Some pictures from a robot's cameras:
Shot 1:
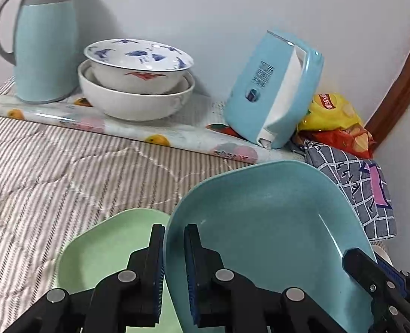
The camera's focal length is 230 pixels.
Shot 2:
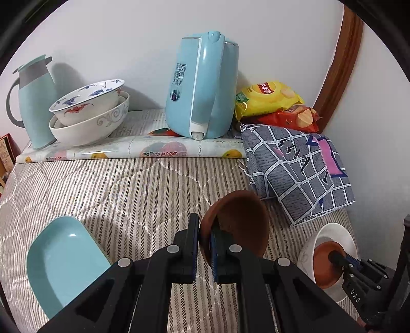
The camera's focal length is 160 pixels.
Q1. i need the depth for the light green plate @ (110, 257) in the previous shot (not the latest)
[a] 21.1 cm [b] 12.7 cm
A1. a

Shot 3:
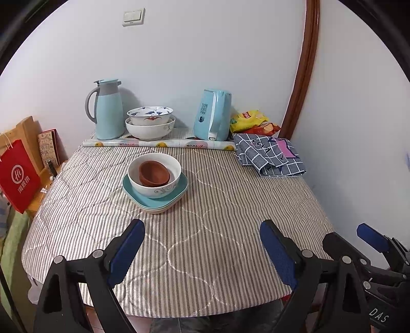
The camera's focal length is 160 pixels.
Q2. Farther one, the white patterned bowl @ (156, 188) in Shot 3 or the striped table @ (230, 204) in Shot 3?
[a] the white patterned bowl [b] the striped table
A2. b

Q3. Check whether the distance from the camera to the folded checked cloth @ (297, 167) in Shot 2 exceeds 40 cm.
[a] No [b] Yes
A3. a

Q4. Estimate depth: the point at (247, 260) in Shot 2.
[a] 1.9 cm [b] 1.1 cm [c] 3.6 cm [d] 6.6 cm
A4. d

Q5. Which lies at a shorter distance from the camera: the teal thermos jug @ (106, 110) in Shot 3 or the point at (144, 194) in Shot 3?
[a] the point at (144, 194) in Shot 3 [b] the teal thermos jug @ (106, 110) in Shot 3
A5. a

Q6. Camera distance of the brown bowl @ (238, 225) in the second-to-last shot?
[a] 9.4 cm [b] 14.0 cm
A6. b

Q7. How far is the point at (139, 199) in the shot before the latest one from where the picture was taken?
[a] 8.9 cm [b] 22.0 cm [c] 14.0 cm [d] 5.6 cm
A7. b

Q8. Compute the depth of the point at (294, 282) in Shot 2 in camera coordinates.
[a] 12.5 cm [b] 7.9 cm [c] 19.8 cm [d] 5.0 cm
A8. d

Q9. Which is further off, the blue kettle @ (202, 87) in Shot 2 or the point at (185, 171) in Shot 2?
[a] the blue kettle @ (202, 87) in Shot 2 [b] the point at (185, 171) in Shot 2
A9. b

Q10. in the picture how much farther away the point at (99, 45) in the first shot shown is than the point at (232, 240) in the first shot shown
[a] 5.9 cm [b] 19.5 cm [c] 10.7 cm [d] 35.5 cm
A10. b

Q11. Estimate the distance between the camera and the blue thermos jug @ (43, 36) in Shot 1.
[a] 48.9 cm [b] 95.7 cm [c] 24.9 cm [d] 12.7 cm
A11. c

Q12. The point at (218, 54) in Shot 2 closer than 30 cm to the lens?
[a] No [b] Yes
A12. b

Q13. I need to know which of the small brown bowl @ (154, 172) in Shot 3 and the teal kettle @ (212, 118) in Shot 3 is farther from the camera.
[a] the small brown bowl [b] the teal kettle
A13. b

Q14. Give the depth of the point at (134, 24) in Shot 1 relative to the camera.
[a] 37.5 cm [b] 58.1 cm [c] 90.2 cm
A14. a

